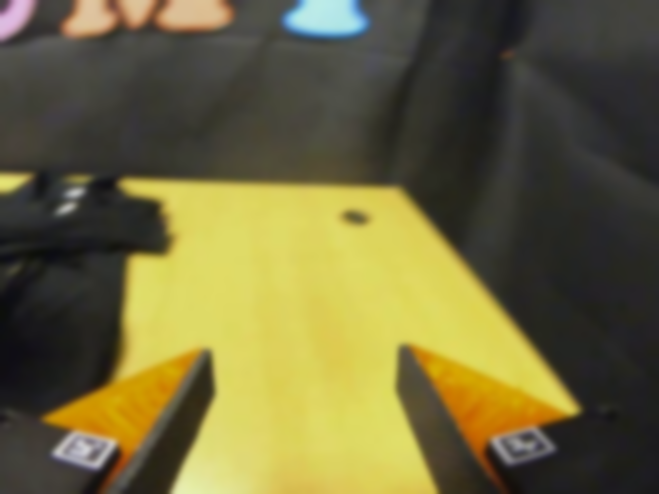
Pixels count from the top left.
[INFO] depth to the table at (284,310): 18.2 inches.
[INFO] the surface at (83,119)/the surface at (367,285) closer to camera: The surface at (367,285).
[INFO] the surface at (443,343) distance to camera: 17.6 inches.
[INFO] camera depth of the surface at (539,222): 33.6 inches.
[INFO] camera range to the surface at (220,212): 26.0 inches.
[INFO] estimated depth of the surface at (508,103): 34.8 inches.
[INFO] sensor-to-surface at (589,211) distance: 28.5 inches.
